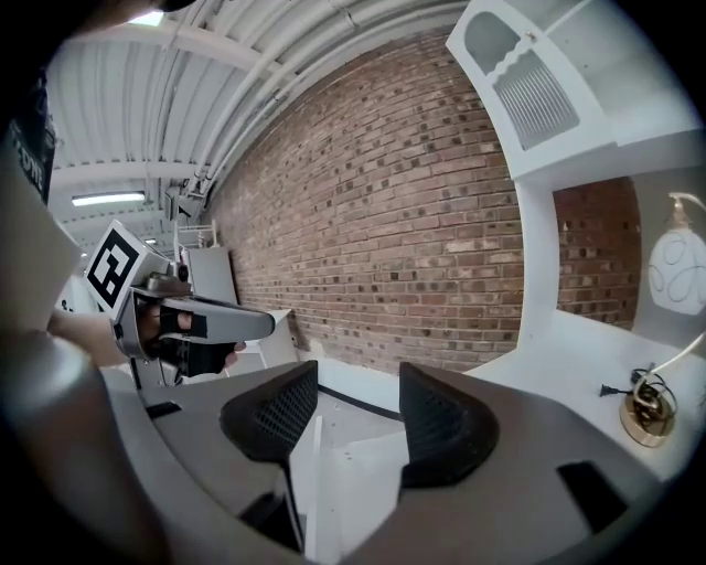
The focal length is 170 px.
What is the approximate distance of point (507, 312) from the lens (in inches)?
22.64

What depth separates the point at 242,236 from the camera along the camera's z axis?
1.712m

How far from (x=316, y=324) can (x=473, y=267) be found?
1.091 metres

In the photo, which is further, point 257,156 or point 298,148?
point 257,156

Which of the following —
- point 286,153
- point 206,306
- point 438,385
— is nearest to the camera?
point 438,385

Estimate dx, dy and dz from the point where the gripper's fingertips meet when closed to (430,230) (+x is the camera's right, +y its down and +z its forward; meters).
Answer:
(0.350, -0.289, 0.593)

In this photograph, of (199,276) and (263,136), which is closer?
(263,136)

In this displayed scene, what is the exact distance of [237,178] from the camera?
163.0cm

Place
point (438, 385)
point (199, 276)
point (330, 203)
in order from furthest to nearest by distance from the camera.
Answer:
point (199, 276) → point (330, 203) → point (438, 385)

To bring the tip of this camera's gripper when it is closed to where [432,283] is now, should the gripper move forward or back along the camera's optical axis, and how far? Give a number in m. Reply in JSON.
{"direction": "forward", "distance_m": 0.633}

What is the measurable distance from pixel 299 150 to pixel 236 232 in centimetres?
136.0

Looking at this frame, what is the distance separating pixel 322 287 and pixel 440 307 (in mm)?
742

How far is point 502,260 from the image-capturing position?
22.08 inches

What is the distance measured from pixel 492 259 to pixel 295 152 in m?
1.444

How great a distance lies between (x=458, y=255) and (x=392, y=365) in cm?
72.6

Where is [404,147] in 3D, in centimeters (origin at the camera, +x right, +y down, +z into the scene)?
(24.2, -66.1, 67.0)

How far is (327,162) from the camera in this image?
3.005ft

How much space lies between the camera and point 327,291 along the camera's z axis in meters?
1.112

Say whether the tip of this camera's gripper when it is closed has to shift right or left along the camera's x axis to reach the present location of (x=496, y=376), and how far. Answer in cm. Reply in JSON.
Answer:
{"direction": "right", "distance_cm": 37.6}

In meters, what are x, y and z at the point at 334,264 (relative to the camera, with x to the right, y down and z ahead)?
(-0.125, -0.112, 1.031)

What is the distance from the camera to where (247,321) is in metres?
0.140

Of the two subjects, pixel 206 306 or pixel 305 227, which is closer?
pixel 206 306

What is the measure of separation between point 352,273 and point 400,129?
32.35 inches

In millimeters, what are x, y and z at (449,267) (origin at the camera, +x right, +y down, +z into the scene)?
(423, -66, 688)

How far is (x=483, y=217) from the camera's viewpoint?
570mm

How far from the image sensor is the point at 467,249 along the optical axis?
63.3 centimetres

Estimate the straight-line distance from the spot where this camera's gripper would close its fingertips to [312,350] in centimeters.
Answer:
138.6
